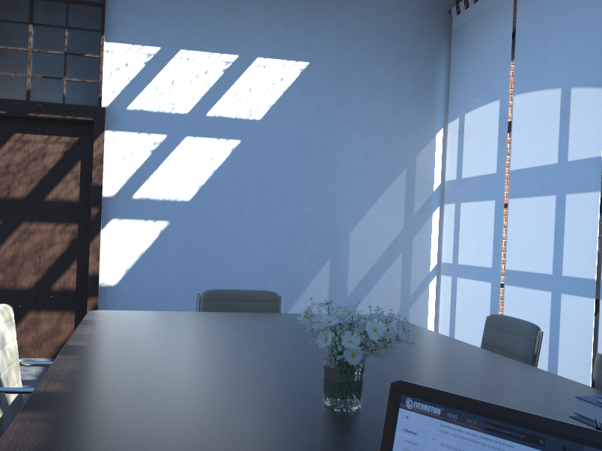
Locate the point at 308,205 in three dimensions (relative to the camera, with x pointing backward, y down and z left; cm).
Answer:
(-688, -21, -7)

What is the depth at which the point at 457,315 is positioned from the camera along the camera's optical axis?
669 cm

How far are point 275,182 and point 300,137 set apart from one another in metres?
0.53

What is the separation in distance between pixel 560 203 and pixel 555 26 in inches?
55.7

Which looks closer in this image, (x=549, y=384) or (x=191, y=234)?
(x=549, y=384)

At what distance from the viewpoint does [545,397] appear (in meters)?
2.08

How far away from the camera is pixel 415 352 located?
2.81 metres

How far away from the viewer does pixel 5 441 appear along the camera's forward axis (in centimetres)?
142

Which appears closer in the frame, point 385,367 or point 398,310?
point 385,367

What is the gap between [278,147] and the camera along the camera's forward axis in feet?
22.4

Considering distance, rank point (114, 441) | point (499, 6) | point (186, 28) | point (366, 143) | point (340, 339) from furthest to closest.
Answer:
point (366, 143), point (186, 28), point (499, 6), point (340, 339), point (114, 441)

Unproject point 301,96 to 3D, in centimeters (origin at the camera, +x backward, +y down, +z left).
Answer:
(-687, -132, 0)

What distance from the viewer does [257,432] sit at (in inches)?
61.9

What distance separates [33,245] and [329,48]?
11.7 feet

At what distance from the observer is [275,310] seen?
4.26 metres

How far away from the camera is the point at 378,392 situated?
205 cm

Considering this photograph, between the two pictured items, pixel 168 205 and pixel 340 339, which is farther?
pixel 168 205

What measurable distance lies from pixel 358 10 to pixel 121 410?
6068 mm

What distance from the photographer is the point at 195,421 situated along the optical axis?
1642 millimetres

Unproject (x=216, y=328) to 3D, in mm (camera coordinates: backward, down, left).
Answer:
(-3252, 510, 415)

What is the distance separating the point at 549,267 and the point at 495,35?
2337mm

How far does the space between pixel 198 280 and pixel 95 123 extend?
1.81 meters

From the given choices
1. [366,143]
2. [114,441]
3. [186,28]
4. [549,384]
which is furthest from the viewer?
[366,143]
